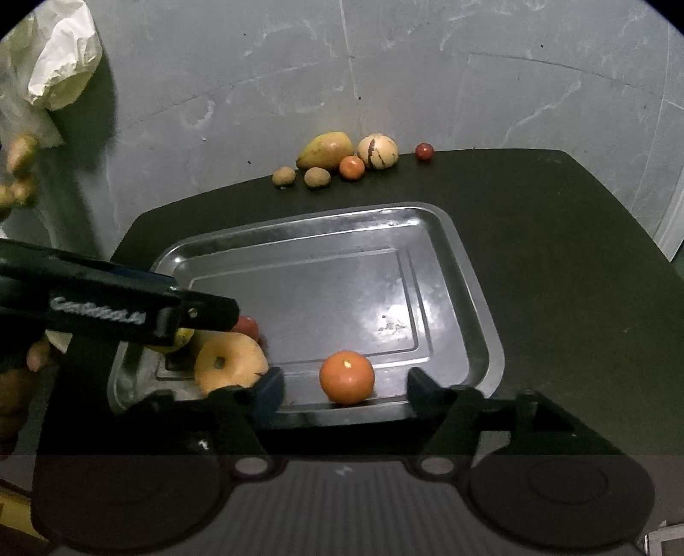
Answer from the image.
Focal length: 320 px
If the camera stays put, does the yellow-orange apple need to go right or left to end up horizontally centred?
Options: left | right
right
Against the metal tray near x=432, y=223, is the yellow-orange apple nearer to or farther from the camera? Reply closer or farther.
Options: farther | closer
closer
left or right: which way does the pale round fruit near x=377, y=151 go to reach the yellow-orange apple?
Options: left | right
left
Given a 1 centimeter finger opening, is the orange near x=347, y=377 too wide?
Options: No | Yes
Yes
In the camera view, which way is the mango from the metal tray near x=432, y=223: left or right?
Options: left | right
left
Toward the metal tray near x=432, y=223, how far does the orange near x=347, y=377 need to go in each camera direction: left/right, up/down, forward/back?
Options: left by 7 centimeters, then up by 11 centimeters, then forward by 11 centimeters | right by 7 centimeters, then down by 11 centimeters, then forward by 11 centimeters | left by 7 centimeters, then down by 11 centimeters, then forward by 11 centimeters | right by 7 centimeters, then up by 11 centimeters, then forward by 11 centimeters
right by 7 centimeters, then up by 11 centimeters, then forward by 11 centimeters
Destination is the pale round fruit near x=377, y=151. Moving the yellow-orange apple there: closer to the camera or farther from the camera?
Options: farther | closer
farther
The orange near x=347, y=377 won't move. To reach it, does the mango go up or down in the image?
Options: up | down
down
